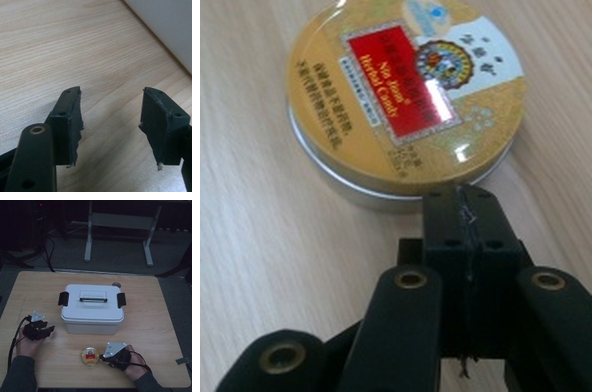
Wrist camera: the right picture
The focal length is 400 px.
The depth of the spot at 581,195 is 13.0 centimeters.
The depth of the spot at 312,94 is 12.3 centimeters.
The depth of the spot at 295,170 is 12.8 centimeters.
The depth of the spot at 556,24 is 15.8 centimeters.
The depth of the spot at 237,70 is 14.1 centimeters.
